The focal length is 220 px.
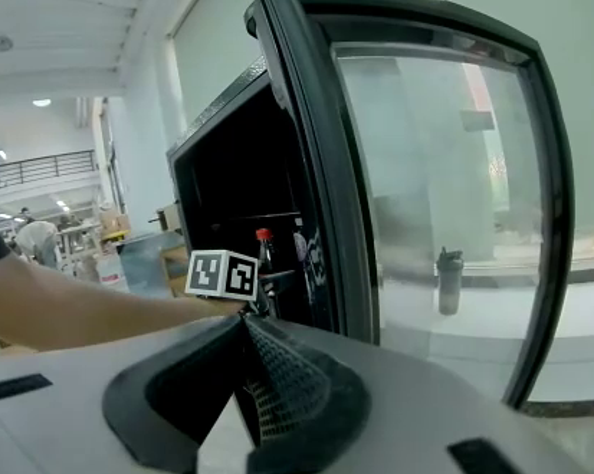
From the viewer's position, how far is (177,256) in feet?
3.910

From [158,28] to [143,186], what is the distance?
1.691 m

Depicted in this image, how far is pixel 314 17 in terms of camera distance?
0.326ft

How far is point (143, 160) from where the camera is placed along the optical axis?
181.1cm

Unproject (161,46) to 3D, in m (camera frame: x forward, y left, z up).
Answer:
(1.254, 1.146, 1.731)

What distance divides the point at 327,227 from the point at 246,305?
226 millimetres

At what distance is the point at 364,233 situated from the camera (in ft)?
0.408

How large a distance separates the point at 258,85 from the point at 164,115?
1.754 metres

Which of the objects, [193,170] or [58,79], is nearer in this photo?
[193,170]

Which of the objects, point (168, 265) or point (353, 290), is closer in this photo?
point (353, 290)

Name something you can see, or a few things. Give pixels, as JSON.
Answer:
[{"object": "glass fridge door", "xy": [435, 208]}]

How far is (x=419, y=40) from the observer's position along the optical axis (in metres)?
0.133

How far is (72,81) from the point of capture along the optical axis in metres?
1.251

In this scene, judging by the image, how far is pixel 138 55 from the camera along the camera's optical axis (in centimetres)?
134.7

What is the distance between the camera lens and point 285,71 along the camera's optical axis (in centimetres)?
10.5

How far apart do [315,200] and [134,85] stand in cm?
276.2

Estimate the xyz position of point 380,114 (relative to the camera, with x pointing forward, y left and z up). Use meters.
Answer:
(0.143, -0.064, 0.086)

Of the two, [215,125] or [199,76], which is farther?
[199,76]
